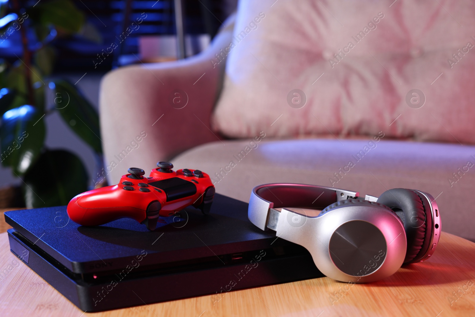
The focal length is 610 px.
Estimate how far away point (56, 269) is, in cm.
51.5
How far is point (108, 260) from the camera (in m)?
0.489
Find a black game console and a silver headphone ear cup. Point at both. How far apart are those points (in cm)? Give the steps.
Black game console: pixel (154, 255), depth ≈ 50.4 cm
Silver headphone ear cup: pixel (351, 240), depth ≈ 51.7 cm
Offset across the image ≈ 16.7 cm
Depth offset = 51.7 - 50.4 = 1.3 cm
Straight-line distance = sqrt(offset across the image^2 + depth offset^2) = sqrt(16.7^2 + 1.3^2) = 16.8 cm
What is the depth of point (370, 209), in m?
0.517
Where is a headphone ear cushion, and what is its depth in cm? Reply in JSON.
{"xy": [407, 217], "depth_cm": 55.4}
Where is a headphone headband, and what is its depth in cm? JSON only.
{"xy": [291, 199], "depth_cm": 65.1}
